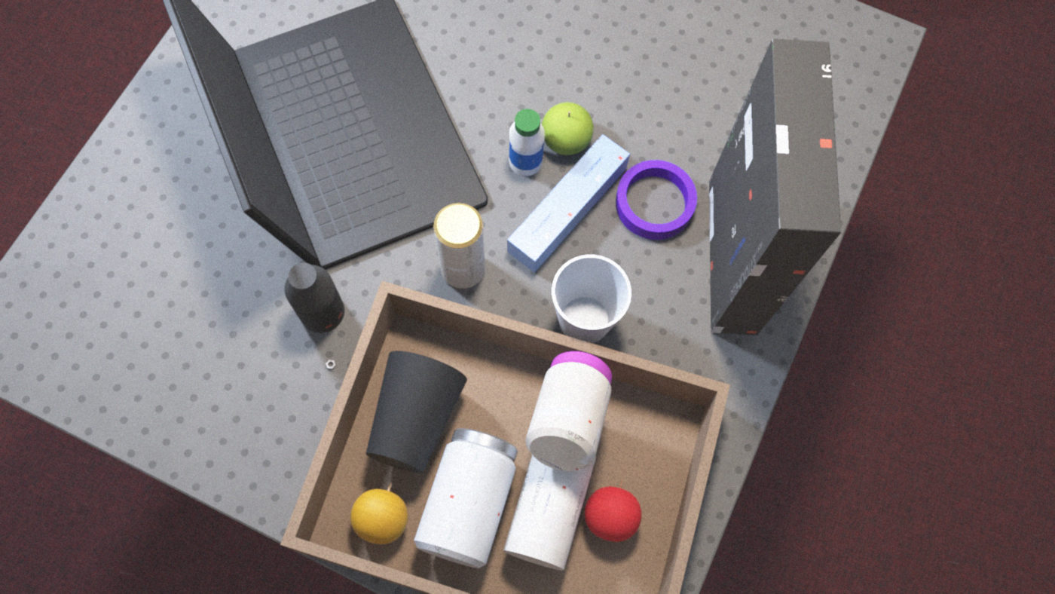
Pixel (980, 2) is farther from the camera than the can seen at (460, 245) by one thousand two hundred twenty-one millimetres.
For pixel (636, 99) versus the bottle seen at (314, 298), the deeper object is pixel (636, 99).
From the lens, pixel (539, 421) is about nine hundred seventy millimetres away.
